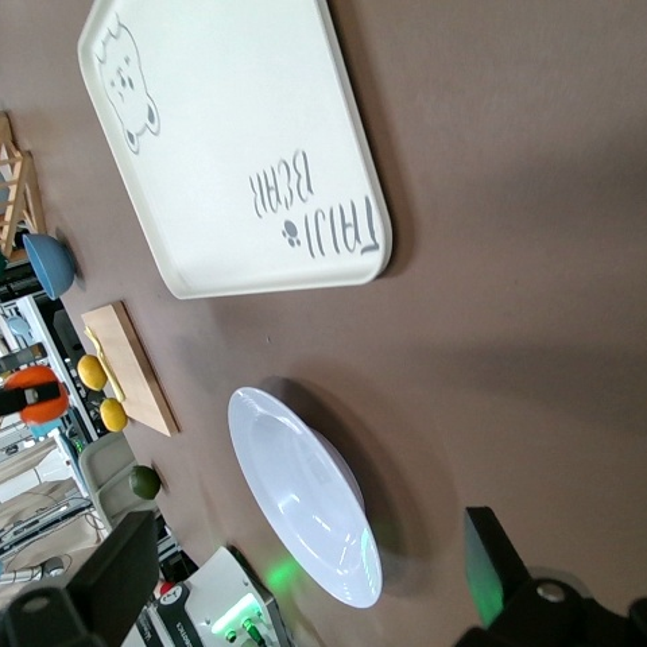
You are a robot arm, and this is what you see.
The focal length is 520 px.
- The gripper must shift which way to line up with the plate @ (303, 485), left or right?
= left
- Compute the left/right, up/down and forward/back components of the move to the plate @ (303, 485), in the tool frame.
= Left by 2.8 cm, down by 13.8 cm and forward by 33.7 cm.
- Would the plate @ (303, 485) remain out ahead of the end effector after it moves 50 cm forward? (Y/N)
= N.
